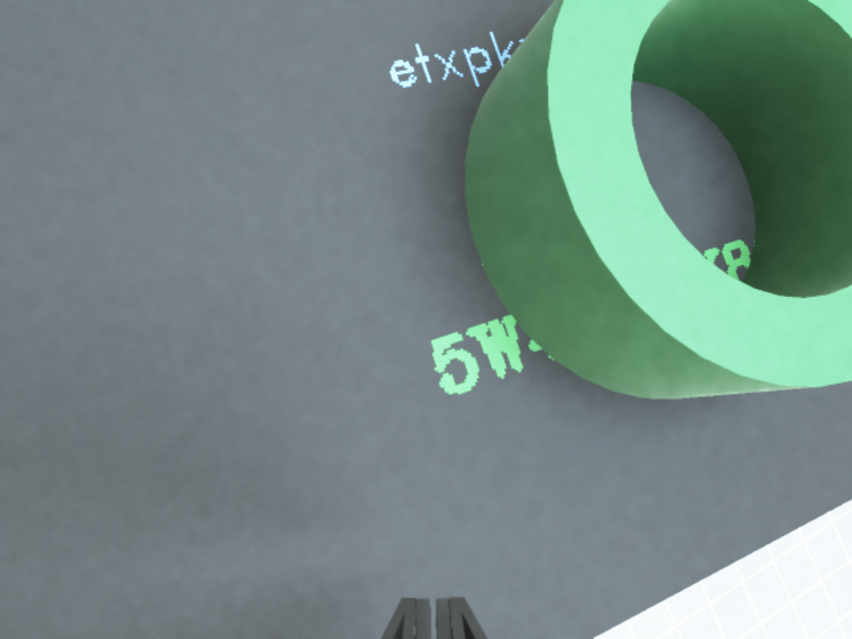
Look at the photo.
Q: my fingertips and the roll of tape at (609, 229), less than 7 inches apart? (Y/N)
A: Y
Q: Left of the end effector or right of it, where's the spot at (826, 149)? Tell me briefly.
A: That's right.
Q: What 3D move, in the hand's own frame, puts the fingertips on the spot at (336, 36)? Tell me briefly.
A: Should be 1.0 inches left, 5.0 inches up and 2.4 inches forward.
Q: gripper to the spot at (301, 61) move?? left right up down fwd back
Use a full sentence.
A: The move is 1.3 inches left, 4.7 inches up and 2.2 inches forward.
